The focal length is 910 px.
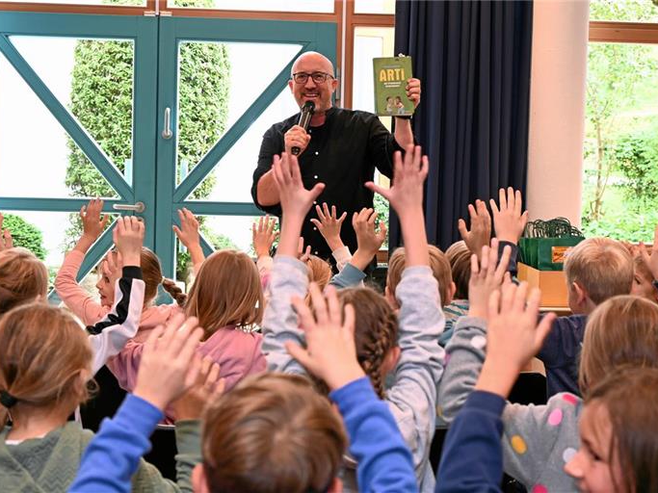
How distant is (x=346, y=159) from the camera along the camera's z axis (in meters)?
3.87

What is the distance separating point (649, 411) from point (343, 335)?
421 mm

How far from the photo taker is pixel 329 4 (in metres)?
5.41

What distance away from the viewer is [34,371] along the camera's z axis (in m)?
1.57

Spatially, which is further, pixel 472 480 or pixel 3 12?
pixel 3 12

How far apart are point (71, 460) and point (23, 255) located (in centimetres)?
103

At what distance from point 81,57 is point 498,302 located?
4.52 meters

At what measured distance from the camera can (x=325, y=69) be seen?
3.81 m

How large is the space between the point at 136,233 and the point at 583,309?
122 cm

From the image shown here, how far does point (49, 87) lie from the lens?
5.40 metres

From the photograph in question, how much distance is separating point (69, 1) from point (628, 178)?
141 inches

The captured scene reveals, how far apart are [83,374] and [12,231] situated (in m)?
4.06

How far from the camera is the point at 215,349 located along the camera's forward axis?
224 cm

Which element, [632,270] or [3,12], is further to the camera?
[3,12]

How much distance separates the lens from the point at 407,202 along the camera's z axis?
5.90 ft

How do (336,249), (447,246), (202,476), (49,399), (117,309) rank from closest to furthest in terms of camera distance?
(202,476), (49,399), (117,309), (336,249), (447,246)

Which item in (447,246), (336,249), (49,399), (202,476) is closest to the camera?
(202,476)

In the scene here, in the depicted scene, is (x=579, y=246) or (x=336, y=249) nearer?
(x=579, y=246)

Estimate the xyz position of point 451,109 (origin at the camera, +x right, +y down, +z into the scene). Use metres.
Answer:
(0.70, -0.79, 5.20)

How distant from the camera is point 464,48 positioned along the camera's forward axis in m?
5.19

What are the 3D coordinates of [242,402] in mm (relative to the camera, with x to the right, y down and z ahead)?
(-107, 192, 1120)

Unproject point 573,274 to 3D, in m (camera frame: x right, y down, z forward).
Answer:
(0.67, 0.08, 2.46)

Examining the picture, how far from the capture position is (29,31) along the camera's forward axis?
5.27 meters
